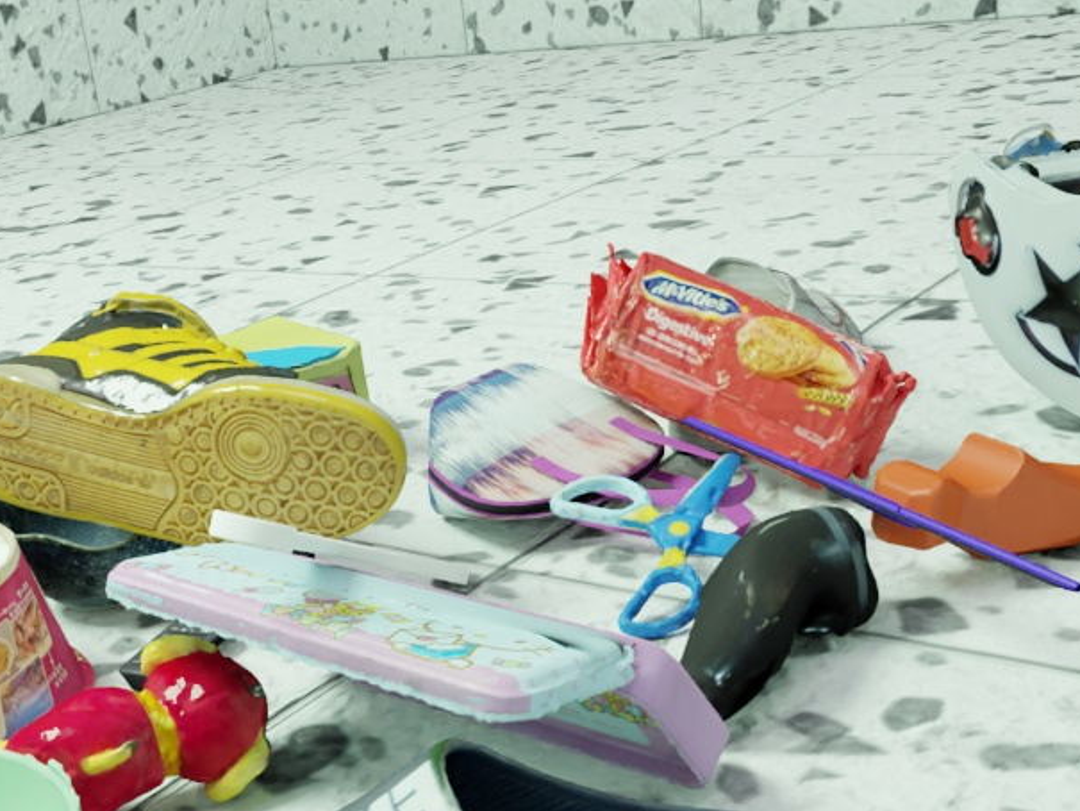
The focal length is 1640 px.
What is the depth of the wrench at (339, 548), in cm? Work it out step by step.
Edge pixels: (208, 524), (473, 579)
Real size parallel to the image plane: about 11.2 cm
Size in pixels = sqrt((473 - 208)^2 + (579 - 524)^2) = 271 px
Depth = focal length * real size / size in pixels = 1640 * 11.2 / 271 = 67.8 cm
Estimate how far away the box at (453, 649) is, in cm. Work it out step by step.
Edge pixels: (131, 559), (727, 743)
Real size parallel to the image plane: about 23.4 cm
Size in pixels = sqrt((727 - 131)^2 + (743 - 559)^2) = 624 px
Depth = focal length * real size / size in pixels = 1640 * 23.4 / 624 = 61.5 cm
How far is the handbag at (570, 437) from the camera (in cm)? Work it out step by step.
Edge pixels: (426, 468), (754, 484)
Real size parallel to the image plane: about 16.9 cm
Size in pixels = sqrt((754 - 426)^2 + (484 - 468)^2) = 328 px
Depth = focal length * real size / size in pixels = 1640 * 16.9 / 328 = 84.5 cm
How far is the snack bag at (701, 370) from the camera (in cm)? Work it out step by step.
Edge pixels: (586, 304), (887, 432)
Real size parallel to the image plane: about 16.9 cm
Size in pixels = sqrt((887 - 586)^2 + (432 - 304)^2) = 327 px
Depth = focal length * real size / size in pixels = 1640 * 16.9 / 327 = 84.8 cm
